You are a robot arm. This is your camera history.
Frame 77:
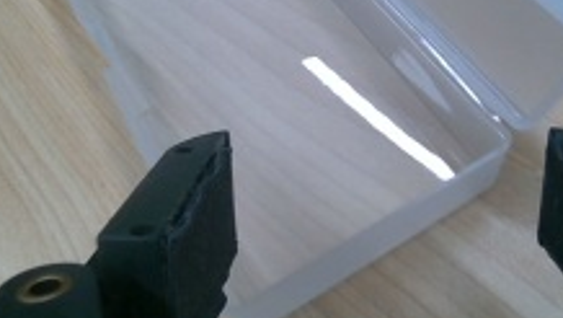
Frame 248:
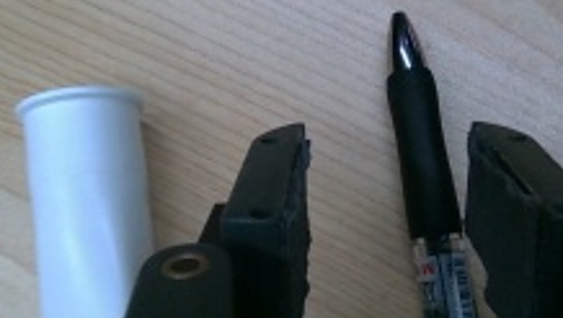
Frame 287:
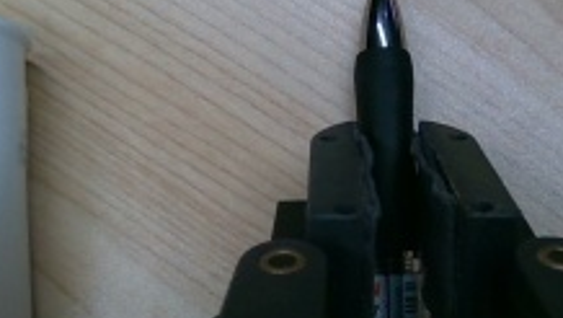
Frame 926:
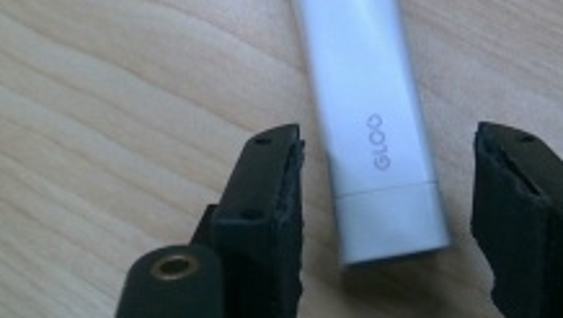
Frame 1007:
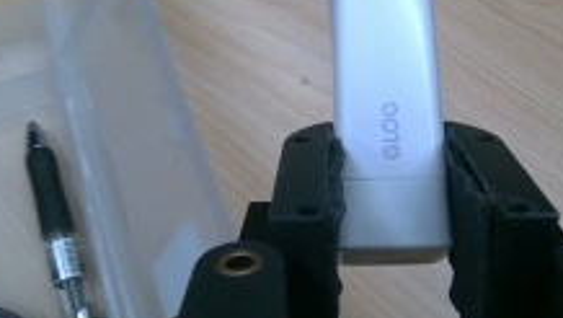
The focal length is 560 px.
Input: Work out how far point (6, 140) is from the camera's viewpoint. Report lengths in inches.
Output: The camera is 9.8 inches from point (6, 140).
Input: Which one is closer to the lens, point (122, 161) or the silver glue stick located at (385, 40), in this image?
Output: The silver glue stick located at (385, 40) is closer.
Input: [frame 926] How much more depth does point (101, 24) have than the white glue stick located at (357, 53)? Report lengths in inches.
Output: Looks like 1.2 inches.
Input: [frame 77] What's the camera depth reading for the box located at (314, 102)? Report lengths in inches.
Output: That's 6.0 inches.
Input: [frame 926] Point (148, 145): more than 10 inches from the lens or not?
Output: no
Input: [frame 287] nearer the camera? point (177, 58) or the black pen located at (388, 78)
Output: That would be the black pen located at (388, 78).
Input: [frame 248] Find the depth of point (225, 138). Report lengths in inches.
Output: It's about 5.6 inches away.
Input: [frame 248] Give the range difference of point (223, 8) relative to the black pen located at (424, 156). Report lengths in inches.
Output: Close to 1.0 inches.
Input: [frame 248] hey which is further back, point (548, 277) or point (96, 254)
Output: Point (96, 254) is the farther one.
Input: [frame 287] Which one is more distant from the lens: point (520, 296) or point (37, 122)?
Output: Point (37, 122) lies farther out.
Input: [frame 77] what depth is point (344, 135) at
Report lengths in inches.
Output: About 5.7 inches.
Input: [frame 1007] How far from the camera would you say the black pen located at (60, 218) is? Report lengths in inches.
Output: Its depth is about 8.7 inches.
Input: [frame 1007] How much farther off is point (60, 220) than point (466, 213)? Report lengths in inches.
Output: Estimated 5.4 inches.
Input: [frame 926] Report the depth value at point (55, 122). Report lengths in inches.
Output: I'd estimate 5.1 inches.
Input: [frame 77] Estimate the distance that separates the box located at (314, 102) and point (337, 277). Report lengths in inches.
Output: I get 2.0 inches.
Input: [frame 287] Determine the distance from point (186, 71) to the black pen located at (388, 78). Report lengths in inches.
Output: About 1.9 inches, straight-line.
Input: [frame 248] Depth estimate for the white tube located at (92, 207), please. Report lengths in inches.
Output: Maybe 4.7 inches.
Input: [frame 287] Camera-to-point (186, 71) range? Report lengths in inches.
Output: Depth: 4.7 inches.
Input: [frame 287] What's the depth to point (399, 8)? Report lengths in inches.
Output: 4.6 inches.
